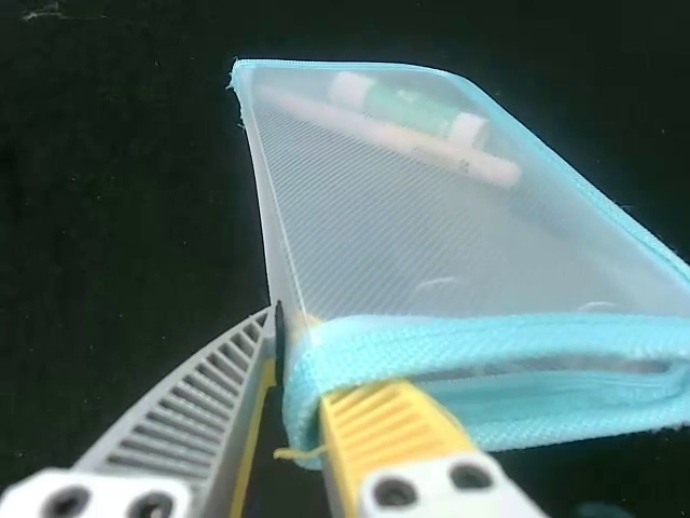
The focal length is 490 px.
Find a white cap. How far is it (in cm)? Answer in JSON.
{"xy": [348, 91], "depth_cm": 26.0}
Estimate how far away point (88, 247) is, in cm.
24.6
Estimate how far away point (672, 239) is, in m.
0.284
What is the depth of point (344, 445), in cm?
9.3
